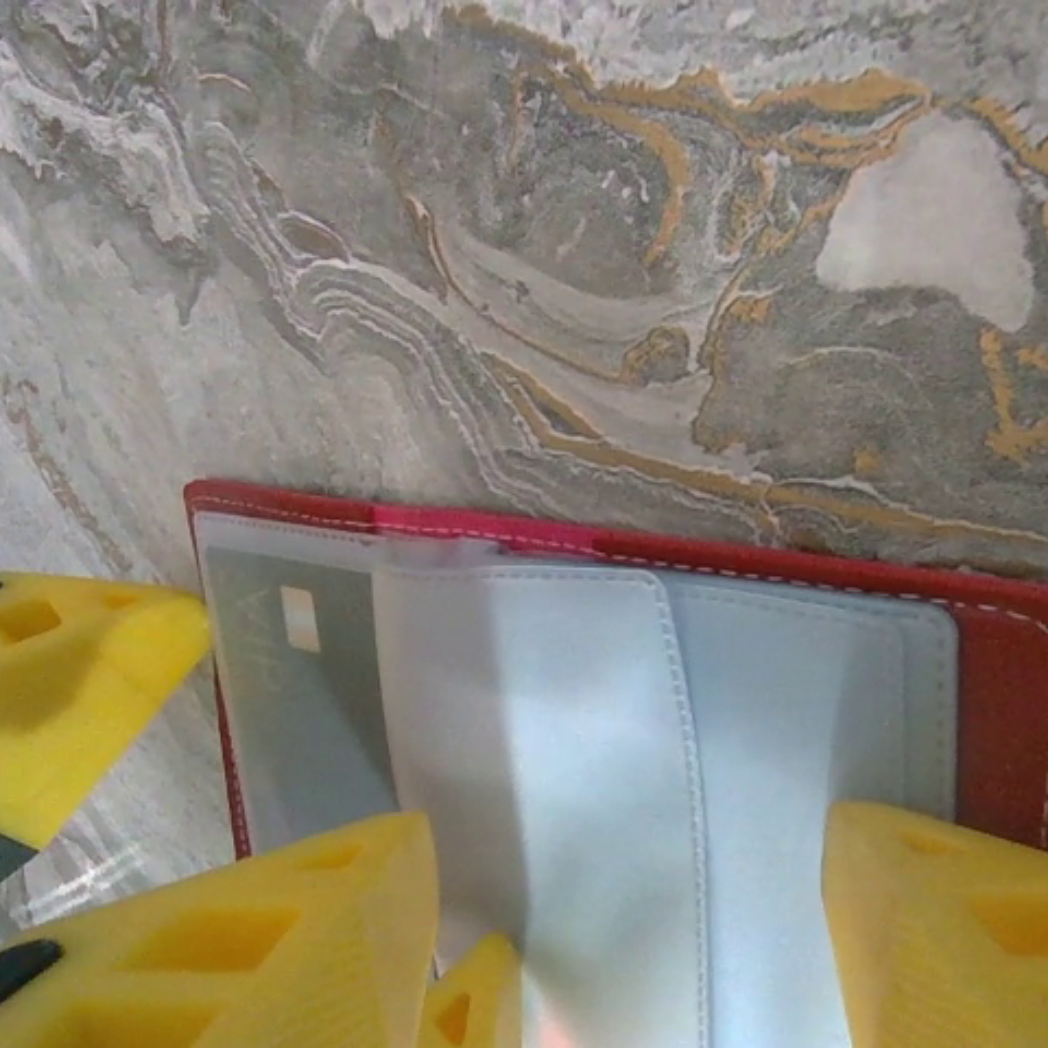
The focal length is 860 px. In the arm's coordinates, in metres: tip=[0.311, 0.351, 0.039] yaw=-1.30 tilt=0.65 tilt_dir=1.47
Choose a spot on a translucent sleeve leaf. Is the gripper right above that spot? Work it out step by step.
Translucent sleeve leaf: at (553, 787)
Where the gripper would land: (711, 779)
Error right in the image ≈ -0.024 m
Error up in the image ≈ -0.008 m
Image right, in the arm's axes = (cos(yaw), sin(yaw)) = (cos(-1.30), sin(-1.30)) = (0.267, -0.964)
Image up, in the arm's axes = (-sin(yaw), cos(yaw)) = (0.964, 0.267)
Move = error right · image right + error up · image up = -0.024 · (0.267, -0.964) + (-0.008) · (0.964, 0.267) = (-0.014, 0.021) m
Goal = tip + move = (0.311, 0.351) + (-0.014, 0.021) = (0.297, 0.372) m
Distance to move = √((-0.014)² + 0.021²) = 0.025 m
Lined up (within 0.02 m)? 0.025 ≥ 0.02, so no
